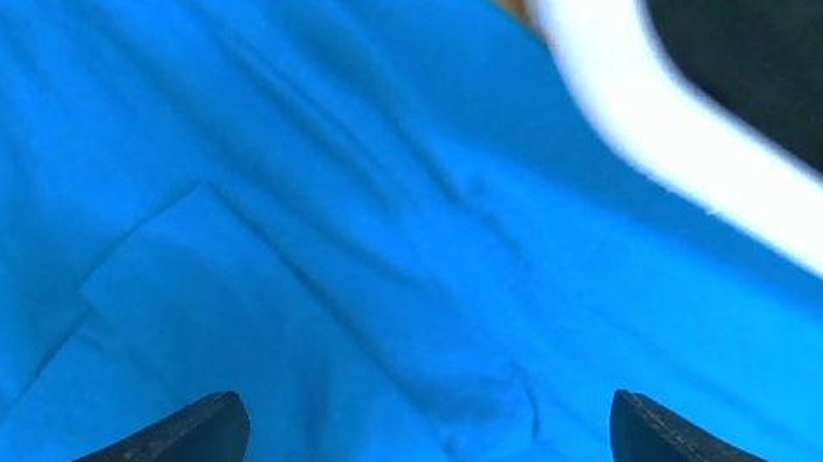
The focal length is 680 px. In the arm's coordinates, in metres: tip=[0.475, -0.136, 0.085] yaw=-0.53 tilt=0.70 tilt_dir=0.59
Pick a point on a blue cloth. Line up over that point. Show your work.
Blue cloth: pixel (254, 157)
Going straight down, the gripper lands at: (364, 334)
Gap right in the image: about -0.028 m
Gap up in the image: about 0.052 m
Image right, in the arm's axes = (cos(yaw), sin(yaw)) = (cos(-0.53), sin(-0.53)) = (0.863, -0.506)
Image up, in the arm's axes = (-sin(yaw), cos(yaw)) = (0.506, 0.863)
Move = gap right * image right + gap up * image up = -0.028 * (0.863, -0.506) + 0.052 * (0.506, 0.863) = (0.002, 0.059) m
Target = tip + move = (0.475, -0.136) + (0.002, 0.059) = (0.477, -0.077) m
Length of the move = sqrt(0.002^2 + 0.059^2) = 0.059 m
Lined up already (within 0.02 m)? 0.059 >= 0.02, so no
